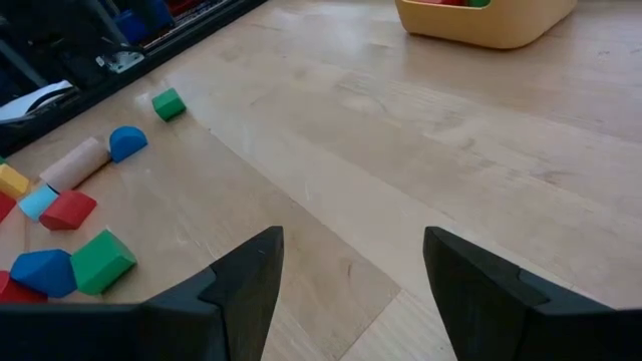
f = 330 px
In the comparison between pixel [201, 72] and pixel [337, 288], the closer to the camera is pixel [337, 288].
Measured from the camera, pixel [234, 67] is 43.3 cm away.
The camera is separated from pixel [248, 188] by 24.8 cm.
